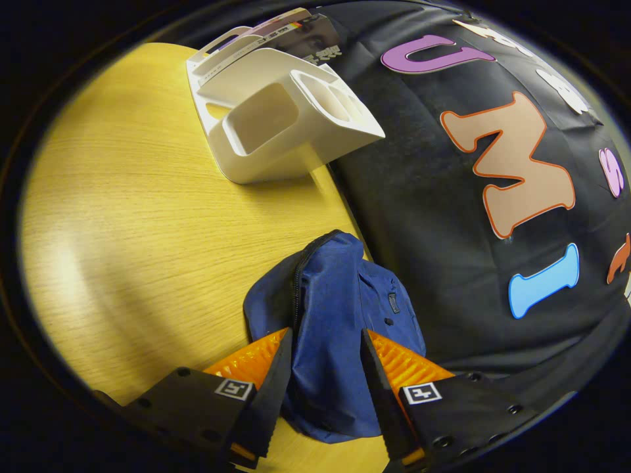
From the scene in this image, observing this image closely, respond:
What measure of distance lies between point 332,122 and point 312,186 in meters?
0.27

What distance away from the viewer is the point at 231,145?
20.3 cm

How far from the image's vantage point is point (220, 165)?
0.22 meters

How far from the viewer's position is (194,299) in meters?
0.14

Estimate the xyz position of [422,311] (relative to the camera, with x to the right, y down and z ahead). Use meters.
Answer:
(0.306, 0.248, 0.520)

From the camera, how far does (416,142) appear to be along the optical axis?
0.43m

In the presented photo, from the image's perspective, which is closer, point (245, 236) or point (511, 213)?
point (245, 236)

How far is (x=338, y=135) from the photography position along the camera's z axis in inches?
8.42

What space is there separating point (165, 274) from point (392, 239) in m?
0.52

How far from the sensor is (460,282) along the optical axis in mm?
448

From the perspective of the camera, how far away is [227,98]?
24.1cm

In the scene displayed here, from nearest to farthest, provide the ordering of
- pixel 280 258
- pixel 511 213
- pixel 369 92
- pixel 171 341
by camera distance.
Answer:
pixel 171 341
pixel 280 258
pixel 511 213
pixel 369 92

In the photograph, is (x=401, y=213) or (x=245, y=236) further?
(x=401, y=213)

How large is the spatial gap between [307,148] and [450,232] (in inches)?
16.52

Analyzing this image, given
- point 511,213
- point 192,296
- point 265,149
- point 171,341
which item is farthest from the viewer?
point 511,213

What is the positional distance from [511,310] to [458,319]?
0.572 ft

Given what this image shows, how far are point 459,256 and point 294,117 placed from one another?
19.73 inches

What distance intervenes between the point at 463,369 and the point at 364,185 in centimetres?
77.2

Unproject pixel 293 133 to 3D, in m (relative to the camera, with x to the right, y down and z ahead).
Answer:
(-0.023, -0.113, 0.181)

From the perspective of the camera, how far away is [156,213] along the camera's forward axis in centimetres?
14.0

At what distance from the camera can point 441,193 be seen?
16.99 inches

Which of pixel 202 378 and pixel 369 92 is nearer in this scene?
pixel 202 378

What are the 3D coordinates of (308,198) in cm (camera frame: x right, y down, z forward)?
(-1.4, -8.1, 39.5)
